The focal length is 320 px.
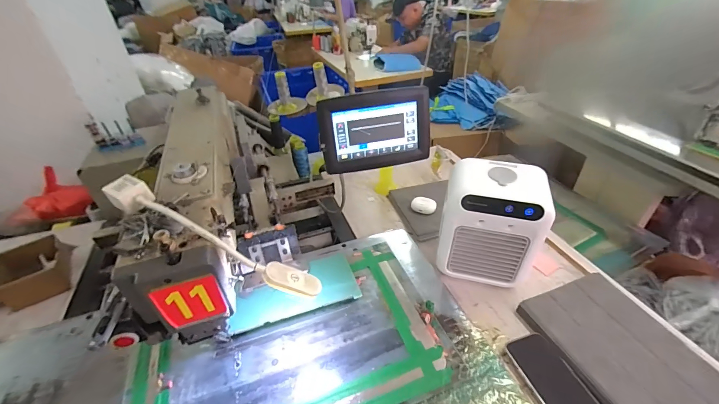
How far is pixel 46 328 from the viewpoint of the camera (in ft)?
1.917

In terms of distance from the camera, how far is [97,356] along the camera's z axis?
521 mm

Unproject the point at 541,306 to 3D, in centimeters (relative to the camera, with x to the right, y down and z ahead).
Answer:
(31.3, 18.0, 55.6)

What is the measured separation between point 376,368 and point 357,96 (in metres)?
0.446

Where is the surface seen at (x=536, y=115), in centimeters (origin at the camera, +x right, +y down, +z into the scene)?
(85.7, -42.0, 156.1)

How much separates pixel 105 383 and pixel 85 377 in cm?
4.1

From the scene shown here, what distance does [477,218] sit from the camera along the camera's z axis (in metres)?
0.523

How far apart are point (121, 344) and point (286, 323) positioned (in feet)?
0.759

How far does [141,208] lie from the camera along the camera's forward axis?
43.1cm

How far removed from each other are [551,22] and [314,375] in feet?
8.121

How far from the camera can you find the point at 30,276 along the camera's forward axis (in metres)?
0.652

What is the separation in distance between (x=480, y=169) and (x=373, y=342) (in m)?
0.338

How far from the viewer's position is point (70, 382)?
0.497 meters

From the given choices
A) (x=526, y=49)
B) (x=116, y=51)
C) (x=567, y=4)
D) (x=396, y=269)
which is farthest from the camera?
(x=526, y=49)

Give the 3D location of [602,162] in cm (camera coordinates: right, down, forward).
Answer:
(102.3, -16.5, 135.8)

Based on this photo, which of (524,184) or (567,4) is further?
(567,4)

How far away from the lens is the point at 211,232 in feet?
1.290

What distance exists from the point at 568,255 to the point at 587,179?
101.5 cm

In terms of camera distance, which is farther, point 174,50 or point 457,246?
point 174,50

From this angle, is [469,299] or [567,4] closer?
[469,299]

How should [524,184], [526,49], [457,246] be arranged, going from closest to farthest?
[524,184], [457,246], [526,49]

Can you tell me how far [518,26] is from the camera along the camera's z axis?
2.195 m

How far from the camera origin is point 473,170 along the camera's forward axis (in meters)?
0.551
